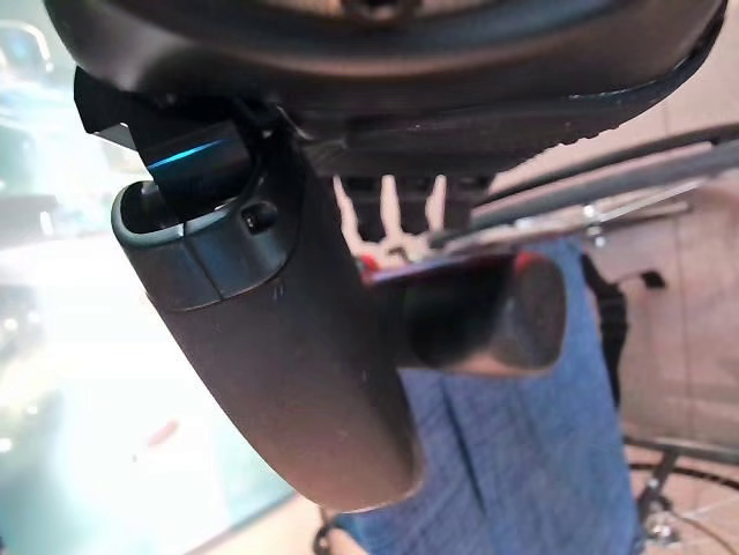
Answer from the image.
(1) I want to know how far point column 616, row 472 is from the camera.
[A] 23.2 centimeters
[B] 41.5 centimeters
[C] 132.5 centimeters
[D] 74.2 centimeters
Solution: [B] 41.5 centimeters
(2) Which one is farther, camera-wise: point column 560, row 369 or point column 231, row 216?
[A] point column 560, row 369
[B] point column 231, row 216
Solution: [A] point column 560, row 369
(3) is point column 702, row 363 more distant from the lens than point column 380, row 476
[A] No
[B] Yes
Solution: [B] Yes
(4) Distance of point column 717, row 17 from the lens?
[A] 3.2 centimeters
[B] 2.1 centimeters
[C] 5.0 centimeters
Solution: [C] 5.0 centimeters
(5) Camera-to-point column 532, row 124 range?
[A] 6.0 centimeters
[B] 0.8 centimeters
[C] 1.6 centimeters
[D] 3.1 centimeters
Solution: [A] 6.0 centimeters
